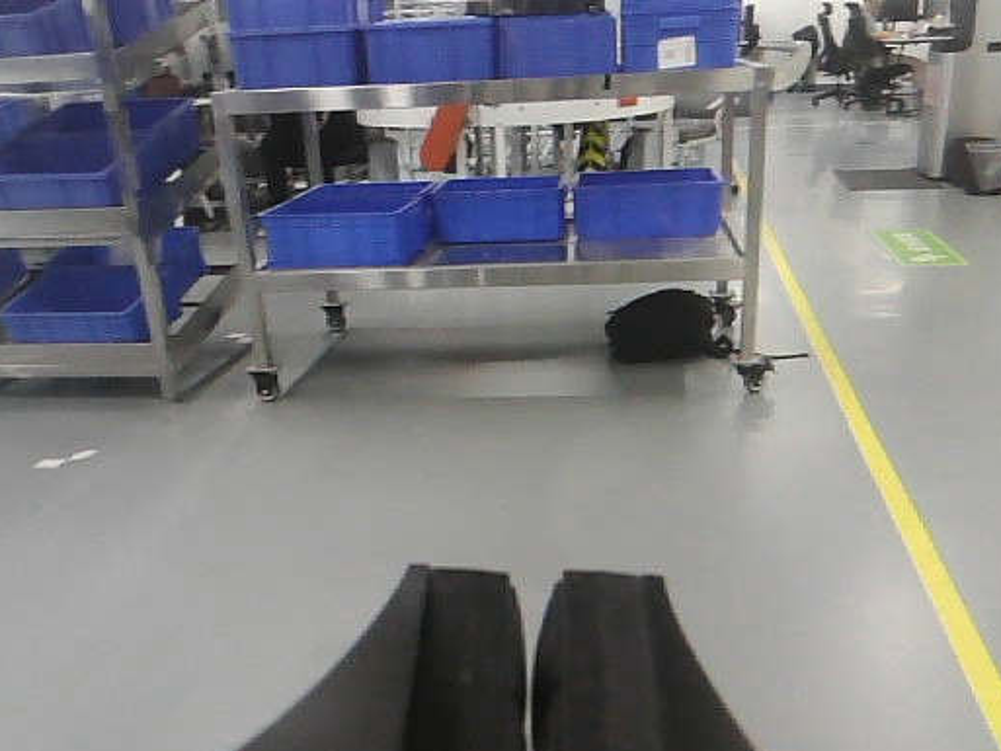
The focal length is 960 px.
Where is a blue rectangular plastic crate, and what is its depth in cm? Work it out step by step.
Position in the image: (523, 205)
Opposite edges: (436, 212), (563, 207)
Apparent size = √((563 - 436)² + (212 - 207)²) = 127 px
Real size ≈ 38.5 cm
Distance from the camera = focal length × real size / apparent size = 960 × 38.5 / 127 = 291.0 cm
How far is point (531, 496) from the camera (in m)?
2.159
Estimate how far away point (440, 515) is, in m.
2.095
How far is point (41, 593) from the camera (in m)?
1.870
